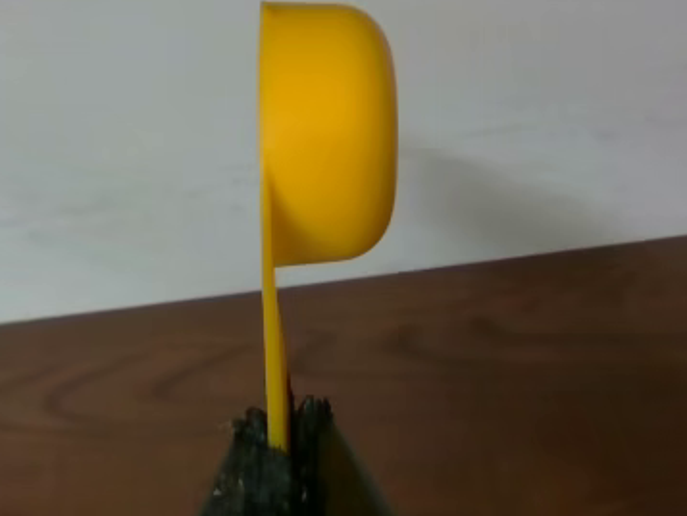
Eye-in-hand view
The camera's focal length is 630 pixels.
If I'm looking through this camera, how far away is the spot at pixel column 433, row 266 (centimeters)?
roughly 62.8 centimeters

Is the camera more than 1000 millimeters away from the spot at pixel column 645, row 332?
no

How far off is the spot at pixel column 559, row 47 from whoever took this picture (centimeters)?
roughly 47.3 centimeters

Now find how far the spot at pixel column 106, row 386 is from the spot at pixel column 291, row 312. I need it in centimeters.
roughly 19.1 centimeters

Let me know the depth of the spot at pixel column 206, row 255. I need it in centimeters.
roughly 59.7 centimeters

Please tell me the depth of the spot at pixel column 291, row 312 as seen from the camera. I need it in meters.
roughly 0.614 meters

